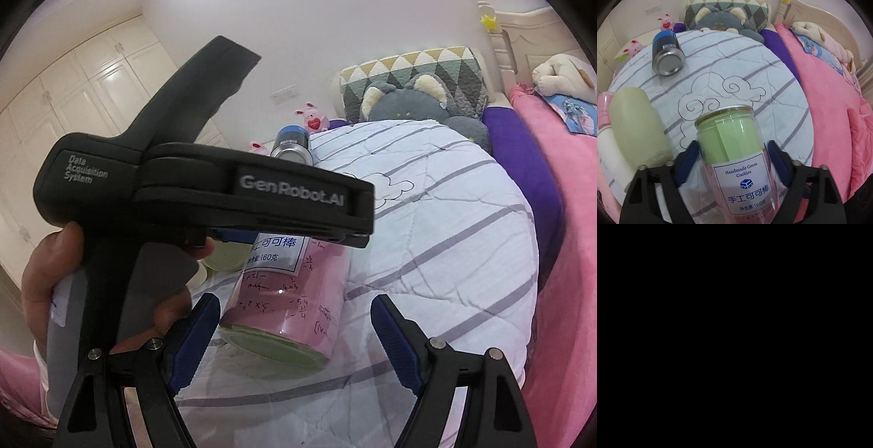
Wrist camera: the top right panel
Q1. How far away from the viewer does the striped quilt @ (752, 72) sit? Roughly is fine.
A1. About 7 inches.

Q2. Given 2.8 inches, is pixel (756, 116) nearer the camera than that? Reply YES or NO.
A2. NO.

Q3. If I drew a straight line from the striped quilt @ (752, 72) to pixel (715, 145), how long would it be? Roughly is fine.
A3. About 6 inches.

